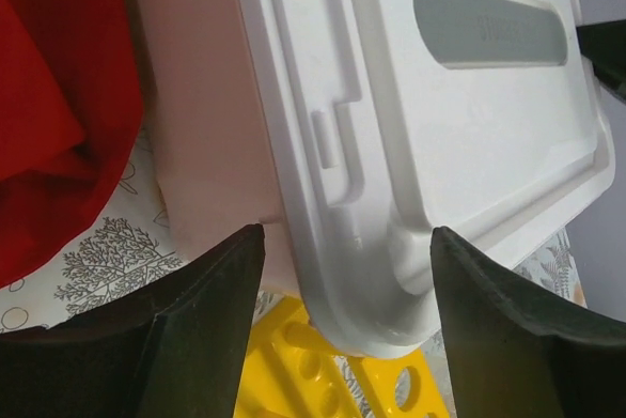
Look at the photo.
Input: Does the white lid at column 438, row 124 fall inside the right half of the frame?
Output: yes
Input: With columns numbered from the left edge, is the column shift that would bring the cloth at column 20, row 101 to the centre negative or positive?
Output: positive
